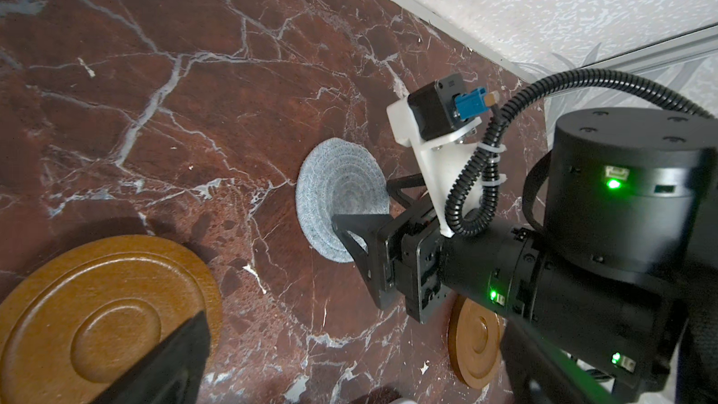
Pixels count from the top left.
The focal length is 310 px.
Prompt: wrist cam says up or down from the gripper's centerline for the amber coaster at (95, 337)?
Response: down

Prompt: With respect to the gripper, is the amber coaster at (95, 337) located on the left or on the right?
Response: left

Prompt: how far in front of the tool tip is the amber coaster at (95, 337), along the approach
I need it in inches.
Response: approximately 2.0 inches

